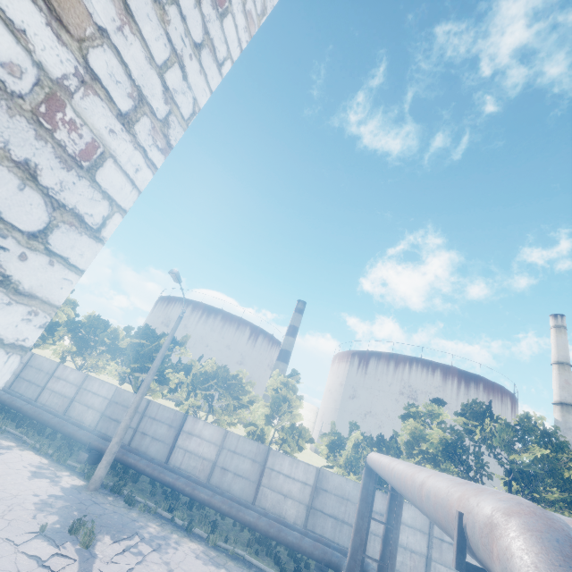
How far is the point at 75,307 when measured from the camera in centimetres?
3325

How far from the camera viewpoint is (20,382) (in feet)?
70.5

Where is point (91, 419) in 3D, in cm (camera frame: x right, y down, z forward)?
(-1307, 899, 1923)

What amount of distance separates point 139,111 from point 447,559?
65.0ft

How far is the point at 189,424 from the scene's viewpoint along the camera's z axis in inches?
709

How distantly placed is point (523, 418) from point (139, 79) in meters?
20.5

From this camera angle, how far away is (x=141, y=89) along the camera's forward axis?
78.2 inches

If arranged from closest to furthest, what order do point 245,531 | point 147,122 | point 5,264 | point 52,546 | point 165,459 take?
1. point 5,264
2. point 147,122
3. point 52,546
4. point 245,531
5. point 165,459

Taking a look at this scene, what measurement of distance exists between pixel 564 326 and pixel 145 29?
9997 cm

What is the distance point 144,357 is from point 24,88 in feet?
76.1

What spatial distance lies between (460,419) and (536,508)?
1869cm

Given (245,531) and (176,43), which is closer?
(176,43)

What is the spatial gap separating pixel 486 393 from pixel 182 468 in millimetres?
80115

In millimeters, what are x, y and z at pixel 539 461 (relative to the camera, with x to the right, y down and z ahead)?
(12805, 8875, 14453)

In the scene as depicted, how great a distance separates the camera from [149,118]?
2.09m

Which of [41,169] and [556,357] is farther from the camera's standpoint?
[556,357]

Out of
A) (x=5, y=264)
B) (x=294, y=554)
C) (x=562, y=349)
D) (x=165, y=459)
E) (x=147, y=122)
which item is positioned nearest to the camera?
(x=5, y=264)

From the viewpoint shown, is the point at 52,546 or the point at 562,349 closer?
the point at 52,546

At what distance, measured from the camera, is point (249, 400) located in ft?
76.7

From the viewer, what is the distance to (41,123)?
1487mm

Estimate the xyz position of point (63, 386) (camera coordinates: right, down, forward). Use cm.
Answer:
(-1619, 730, 2077)

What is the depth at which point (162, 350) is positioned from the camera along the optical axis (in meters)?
15.3

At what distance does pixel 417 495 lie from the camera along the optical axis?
370 centimetres
